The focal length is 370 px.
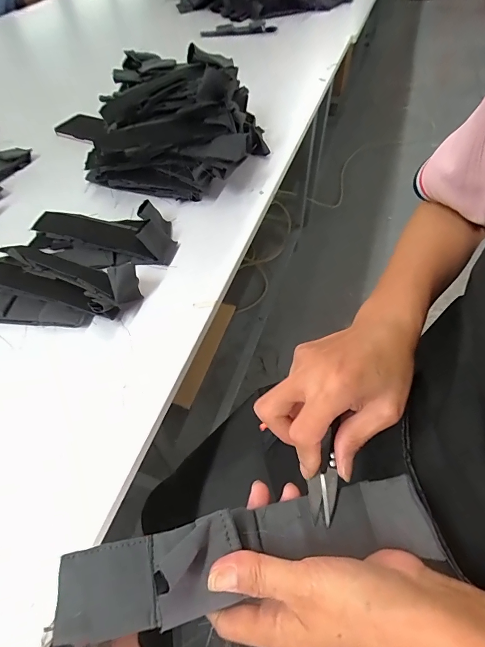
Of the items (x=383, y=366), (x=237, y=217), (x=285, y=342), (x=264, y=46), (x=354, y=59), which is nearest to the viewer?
(x=383, y=366)

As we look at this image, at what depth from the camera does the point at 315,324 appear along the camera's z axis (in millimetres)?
1567

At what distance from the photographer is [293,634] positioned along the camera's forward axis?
185 mm

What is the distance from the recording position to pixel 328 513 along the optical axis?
9.26 inches

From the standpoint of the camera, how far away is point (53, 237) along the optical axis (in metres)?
0.524

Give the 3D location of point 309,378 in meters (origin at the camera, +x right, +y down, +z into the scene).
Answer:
(0.042, 0.035, 0.231)

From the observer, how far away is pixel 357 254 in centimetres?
163.8

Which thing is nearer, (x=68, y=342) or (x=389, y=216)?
(x=68, y=342)

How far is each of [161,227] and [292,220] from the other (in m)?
1.098

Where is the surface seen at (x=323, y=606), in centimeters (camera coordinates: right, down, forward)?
(3.9, 13.6, 17.6)

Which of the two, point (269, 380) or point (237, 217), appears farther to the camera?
point (269, 380)

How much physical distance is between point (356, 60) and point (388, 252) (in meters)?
1.379

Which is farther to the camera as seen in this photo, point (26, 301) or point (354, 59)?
point (354, 59)

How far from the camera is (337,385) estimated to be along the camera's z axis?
8.65 inches

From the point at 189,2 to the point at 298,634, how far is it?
1.440 metres

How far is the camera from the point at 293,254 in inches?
60.85

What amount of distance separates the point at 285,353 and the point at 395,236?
2.636 ft

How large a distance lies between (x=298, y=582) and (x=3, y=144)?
100.7 centimetres

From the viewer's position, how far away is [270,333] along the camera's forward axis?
1.477m

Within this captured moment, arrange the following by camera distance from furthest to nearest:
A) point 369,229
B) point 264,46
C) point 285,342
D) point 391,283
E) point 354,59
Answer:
point 354,59
point 369,229
point 285,342
point 264,46
point 391,283

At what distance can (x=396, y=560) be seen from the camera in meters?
0.203

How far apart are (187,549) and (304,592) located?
66 millimetres

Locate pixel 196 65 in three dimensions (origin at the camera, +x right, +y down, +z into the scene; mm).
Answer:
(-65, -365, 518)
